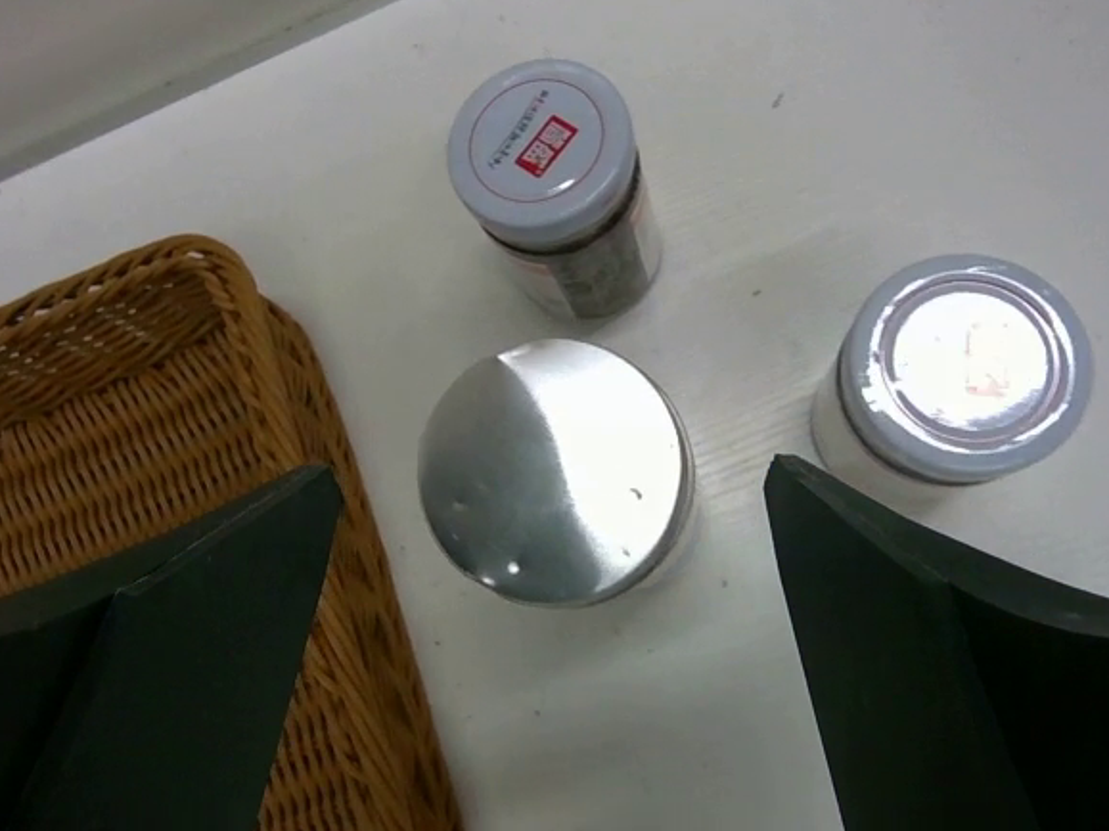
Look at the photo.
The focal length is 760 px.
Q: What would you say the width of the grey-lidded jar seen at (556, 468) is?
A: 57 millimetres or so.
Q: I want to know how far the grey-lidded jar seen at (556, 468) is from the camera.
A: Close to 158 millimetres.
